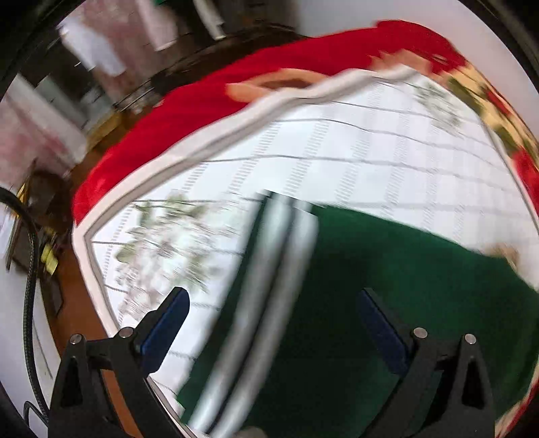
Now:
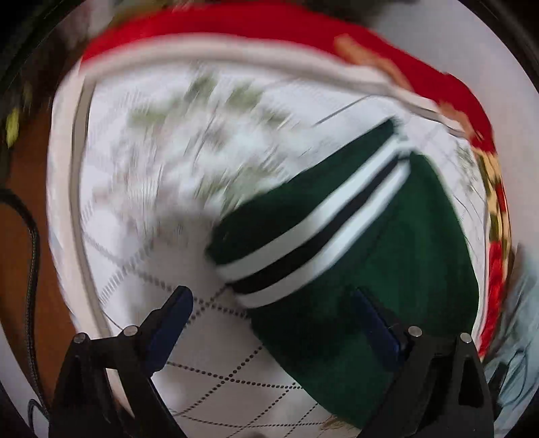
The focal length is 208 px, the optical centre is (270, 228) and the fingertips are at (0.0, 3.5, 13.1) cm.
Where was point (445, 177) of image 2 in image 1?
[412, 136]
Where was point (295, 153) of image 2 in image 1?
[222, 230]
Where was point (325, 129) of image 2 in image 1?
[246, 189]
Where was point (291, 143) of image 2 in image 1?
[216, 224]
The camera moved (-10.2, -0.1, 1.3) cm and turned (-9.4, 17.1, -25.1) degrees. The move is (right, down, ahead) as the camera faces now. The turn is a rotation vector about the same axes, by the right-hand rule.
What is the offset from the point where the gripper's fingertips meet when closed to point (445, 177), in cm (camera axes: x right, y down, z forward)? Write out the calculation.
Same point in image 1: (412, 136)
Lens distortion: too large to triangulate
Depth by eye: about 19.7 cm
Right of the camera: about 23.5 cm
Down from the camera: about -6.8 cm
Offset = (right, down, depth) - fingertips = (23.5, -6.8, 19.7) - (0.0, 3.5, 13.1) = (23.5, -10.3, 6.6) cm
Would closing now pinch that exact spot? no
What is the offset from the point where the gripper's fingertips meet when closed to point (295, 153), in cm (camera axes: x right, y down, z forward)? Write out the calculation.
Same point in image 1: (222, 230)
Lens distortion: small
With the camera's turn undone = (222, 230) rotated by (9.4, -17.1, 25.1) degrees = (162, 156)
Shift in x = 162 - 295 = -133 px
Pixels from centre = 162 - 270 = -108 px
Depth = (focal length * move right - pixels from centre * move ahead) / shift = (208 * (-10.2) - (-108) * 1.3) / (-133) = (-2121.6 - (-140.4)) / (-133) = -1981.2 / (-133) = 14.9 cm
Right of the camera: about 1.9 cm
Down from the camera: about -5.7 cm
Offset = (right, down, depth) - fingertips = (1.9, -5.7, 14.9) - (0.0, 3.5, 13.1) = (1.9, -9.2, 1.8) cm
Would closing now pinch that exact spot? no
